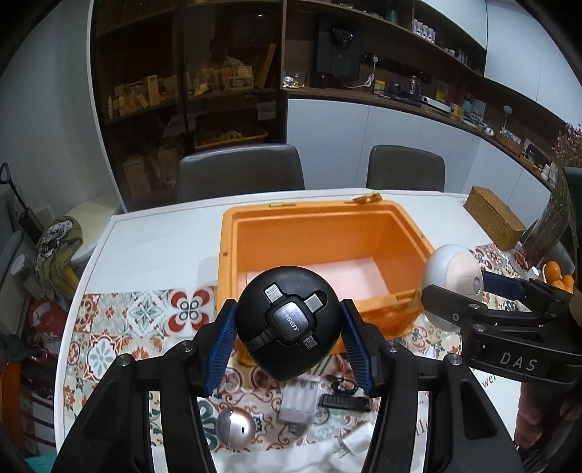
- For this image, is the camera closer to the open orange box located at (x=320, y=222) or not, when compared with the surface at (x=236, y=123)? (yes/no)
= Yes.
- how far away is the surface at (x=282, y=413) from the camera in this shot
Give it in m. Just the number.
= 0.239
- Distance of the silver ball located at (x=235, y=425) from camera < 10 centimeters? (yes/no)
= No.
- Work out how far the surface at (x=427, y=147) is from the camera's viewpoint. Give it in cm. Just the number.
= 107.0
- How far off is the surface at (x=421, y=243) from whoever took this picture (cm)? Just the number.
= 29.5
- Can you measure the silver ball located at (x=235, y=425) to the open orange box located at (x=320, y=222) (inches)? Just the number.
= 12.8
